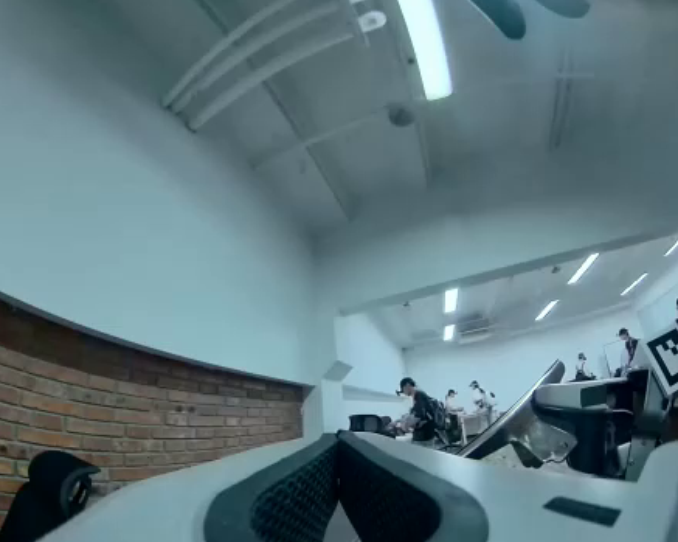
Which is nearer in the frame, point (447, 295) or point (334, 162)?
point (334, 162)

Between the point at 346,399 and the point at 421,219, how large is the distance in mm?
2273

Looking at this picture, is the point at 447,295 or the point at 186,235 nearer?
the point at 186,235

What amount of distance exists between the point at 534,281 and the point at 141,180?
6002 millimetres

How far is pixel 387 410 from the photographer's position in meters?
3.982

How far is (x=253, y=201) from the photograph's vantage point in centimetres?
179.7

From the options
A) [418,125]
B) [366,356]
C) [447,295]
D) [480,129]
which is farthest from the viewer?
[447,295]

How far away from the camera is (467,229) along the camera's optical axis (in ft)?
6.955

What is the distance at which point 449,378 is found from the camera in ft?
16.513

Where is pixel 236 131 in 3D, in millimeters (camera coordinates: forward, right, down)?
(1667, -771, -1118)

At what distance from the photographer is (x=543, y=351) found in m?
4.556

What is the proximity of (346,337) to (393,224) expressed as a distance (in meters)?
1.255

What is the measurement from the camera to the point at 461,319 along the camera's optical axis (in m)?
5.176

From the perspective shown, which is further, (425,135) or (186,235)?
(425,135)

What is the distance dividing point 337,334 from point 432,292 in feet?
3.172

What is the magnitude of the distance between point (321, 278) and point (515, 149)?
2.694 metres

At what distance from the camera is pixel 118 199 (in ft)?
2.569

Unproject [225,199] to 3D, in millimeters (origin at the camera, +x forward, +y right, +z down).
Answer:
(1483, -745, -499)

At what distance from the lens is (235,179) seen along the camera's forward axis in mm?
1645

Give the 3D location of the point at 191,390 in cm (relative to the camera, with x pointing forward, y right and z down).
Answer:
(94.4, -74.2, 57.4)

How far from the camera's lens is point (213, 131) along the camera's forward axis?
152.8cm

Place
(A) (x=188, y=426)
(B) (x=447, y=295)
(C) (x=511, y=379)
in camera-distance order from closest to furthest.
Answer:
(A) (x=188, y=426), (B) (x=447, y=295), (C) (x=511, y=379)

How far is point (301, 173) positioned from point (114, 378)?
2.025 meters
